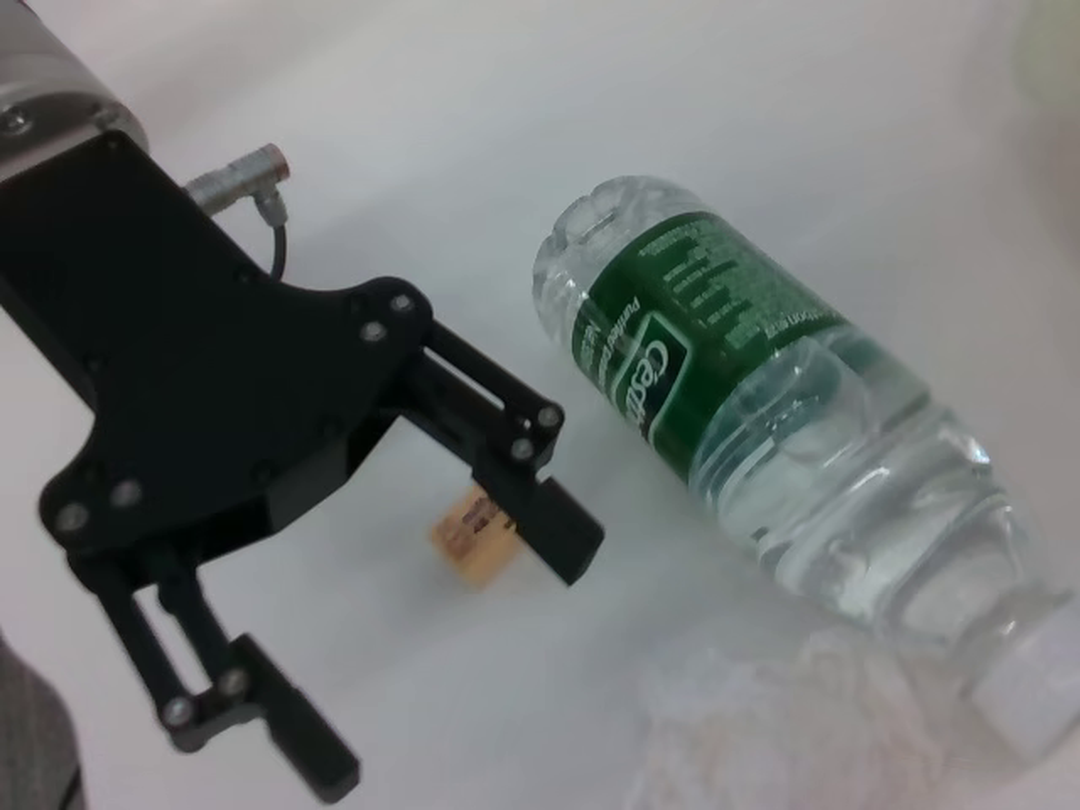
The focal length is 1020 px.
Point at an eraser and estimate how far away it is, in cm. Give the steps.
Location: (475, 534)
Opposite edges: (448, 511), (503, 566)
Size in the image = √((503 - 448)² + (566 - 511)²) = 78 px
Actual size ≈ 2.3 cm
Distance = focal length × actual size / size in the image = 1020 × 2.3 / 78 = 30.1 cm
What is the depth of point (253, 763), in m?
0.297
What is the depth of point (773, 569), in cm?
24.6
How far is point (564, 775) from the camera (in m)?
0.268
